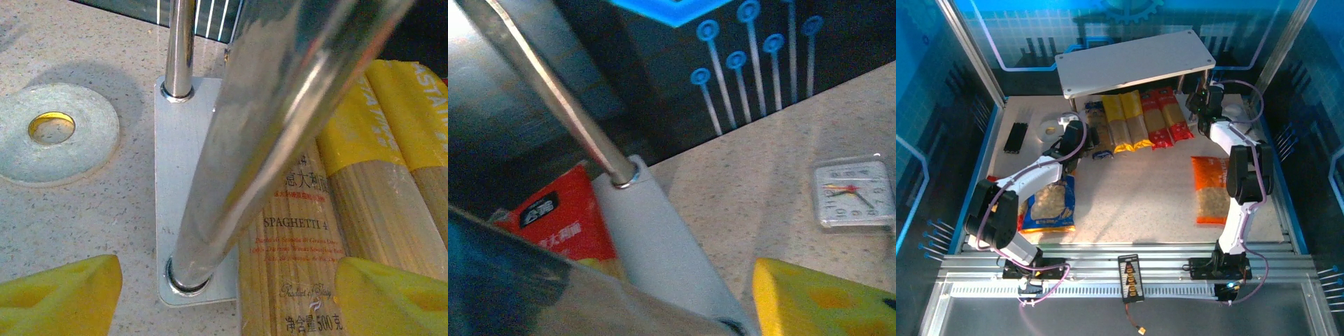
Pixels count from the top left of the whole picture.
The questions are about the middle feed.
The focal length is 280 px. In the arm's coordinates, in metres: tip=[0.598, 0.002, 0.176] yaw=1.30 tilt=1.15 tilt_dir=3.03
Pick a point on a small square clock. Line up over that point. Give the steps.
Small square clock: at (854, 192)
Going straight down, the gripper lands at: (729, 320)
Gap right in the image ≈ 0.104 m
Gap up in the image ≈ 0.089 m
Image right, in the arm's axes = (cos(yaw), sin(yaw)) = (cos(1.30), sin(1.30)) = (0.267, 0.964)
Image up, in the arm's axes = (-sin(yaw), cos(yaw)) = (-0.964, 0.267)
Move = gap right × image right + gap up × image up = 0.104 × (0.267, 0.964) + 0.089 × (-0.964, 0.267) = (-0.058, 0.124) m
Goal = tip + move = (0.598, 0.002) + (-0.058, 0.124) = (0.540, 0.126) m
Length of the move = √((-0.058)² + 0.124²) = 0.137 m
Lined up to begin with (within 0.02 m)? 0.137 ≥ 0.02, so no
